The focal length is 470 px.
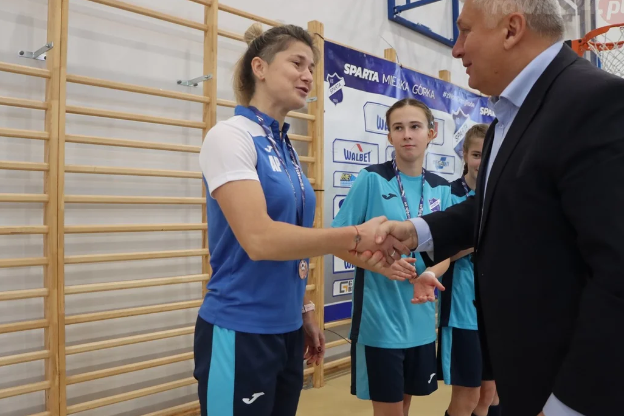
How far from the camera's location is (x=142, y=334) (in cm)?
285

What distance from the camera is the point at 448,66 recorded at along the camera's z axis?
5474 millimetres

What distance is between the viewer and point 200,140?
3.15 metres

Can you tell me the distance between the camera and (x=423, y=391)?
2.14 m

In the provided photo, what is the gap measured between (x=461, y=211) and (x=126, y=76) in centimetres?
216

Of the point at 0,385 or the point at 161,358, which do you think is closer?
the point at 0,385

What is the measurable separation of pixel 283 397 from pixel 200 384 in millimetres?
252

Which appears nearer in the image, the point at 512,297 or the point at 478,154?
the point at 512,297

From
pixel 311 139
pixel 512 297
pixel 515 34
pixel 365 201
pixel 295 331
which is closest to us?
pixel 512 297

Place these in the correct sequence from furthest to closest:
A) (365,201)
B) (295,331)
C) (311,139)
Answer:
(311,139) > (365,201) > (295,331)

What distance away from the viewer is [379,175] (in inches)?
87.7

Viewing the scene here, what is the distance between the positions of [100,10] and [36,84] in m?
0.57

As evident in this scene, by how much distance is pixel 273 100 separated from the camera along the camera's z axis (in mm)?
1566

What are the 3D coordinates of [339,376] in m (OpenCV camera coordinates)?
(0.22, 1.37, 3.85)

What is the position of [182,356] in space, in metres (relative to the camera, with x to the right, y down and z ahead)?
(-0.78, 0.90, 2.87)

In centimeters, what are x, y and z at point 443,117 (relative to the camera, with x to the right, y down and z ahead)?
(136, -94, 491)

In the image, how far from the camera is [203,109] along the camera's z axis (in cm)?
310

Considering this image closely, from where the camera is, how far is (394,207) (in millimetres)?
2179

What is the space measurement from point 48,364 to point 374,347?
166 centimetres

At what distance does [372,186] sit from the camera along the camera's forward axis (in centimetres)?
221

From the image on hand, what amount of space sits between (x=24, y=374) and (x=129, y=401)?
2.00 ft

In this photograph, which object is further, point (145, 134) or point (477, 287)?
point (145, 134)

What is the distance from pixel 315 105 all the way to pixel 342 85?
0.33 metres
